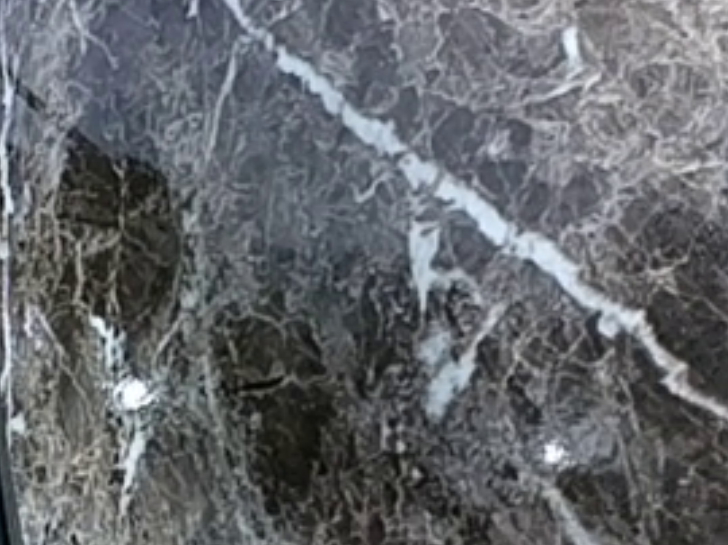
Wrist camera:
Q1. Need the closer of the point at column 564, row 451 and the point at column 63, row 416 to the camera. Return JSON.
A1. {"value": "point at column 564, row 451"}

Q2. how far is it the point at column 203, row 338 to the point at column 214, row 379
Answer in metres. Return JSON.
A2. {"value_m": 0.014}

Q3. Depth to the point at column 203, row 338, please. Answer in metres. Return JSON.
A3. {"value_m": 0.257}

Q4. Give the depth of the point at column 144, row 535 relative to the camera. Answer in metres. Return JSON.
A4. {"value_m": 0.258}

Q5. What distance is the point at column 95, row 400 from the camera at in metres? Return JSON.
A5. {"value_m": 0.297}

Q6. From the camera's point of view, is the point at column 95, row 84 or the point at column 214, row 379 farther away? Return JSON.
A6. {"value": "point at column 95, row 84"}

